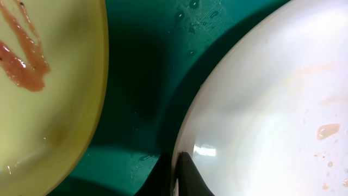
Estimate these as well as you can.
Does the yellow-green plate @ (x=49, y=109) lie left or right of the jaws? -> left
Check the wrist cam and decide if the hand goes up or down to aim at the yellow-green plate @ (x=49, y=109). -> up
